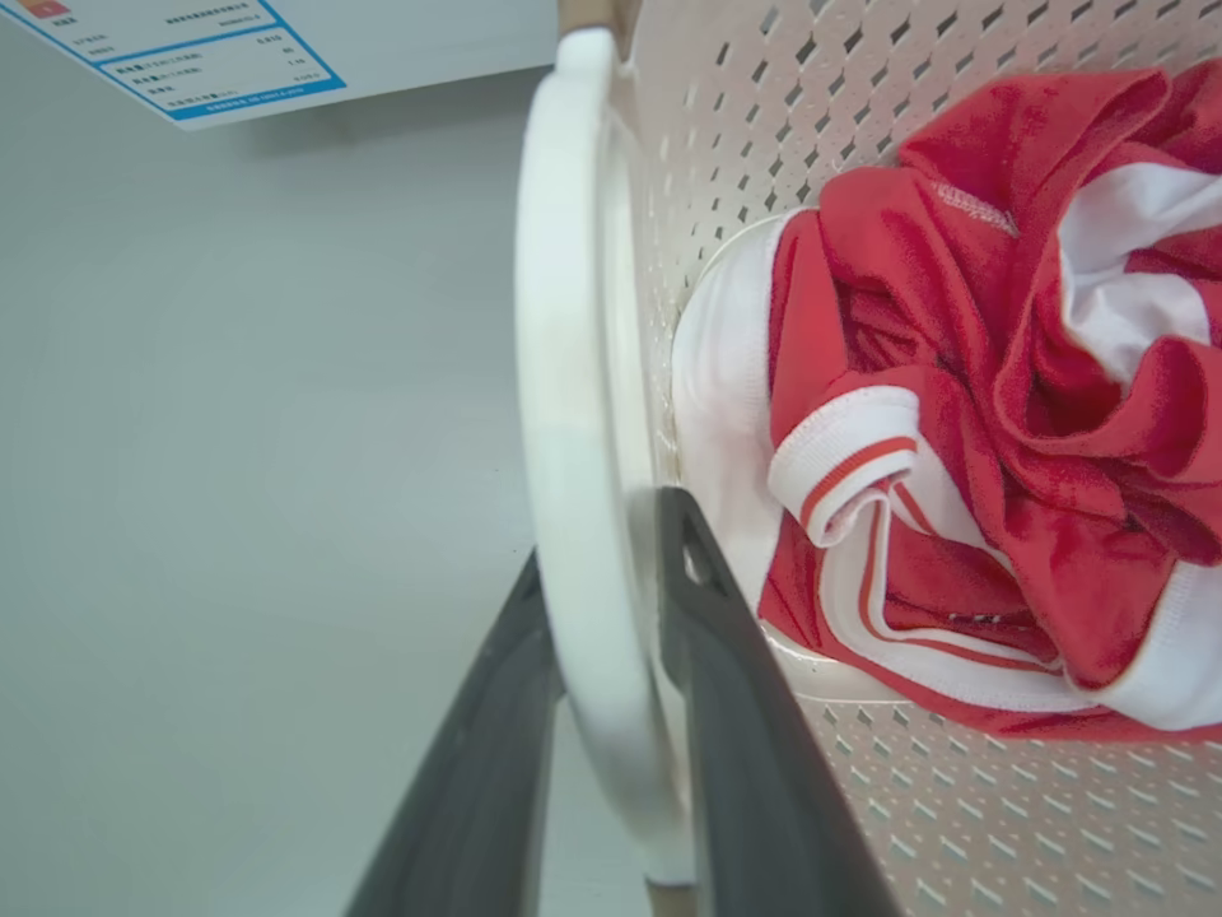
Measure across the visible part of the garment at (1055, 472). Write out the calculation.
Physical size ≈ 17.9 cm
Opposite edges: (1055, 77), (1055, 735)
Size in pixels = 735 − 77 = 658 px
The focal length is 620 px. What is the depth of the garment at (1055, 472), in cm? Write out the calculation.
Depth = focal length × physical size ÷ size in pixels = 620 × 17.9 ÷ 658 = 16.9 cm
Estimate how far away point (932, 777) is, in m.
0.174
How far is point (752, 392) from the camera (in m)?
0.164
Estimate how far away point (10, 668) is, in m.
0.257
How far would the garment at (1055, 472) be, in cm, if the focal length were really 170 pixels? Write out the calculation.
Depth = focal length × physical size ÷ size in pixels = 170 × 17.9 ÷ 658 = 4.6 cm
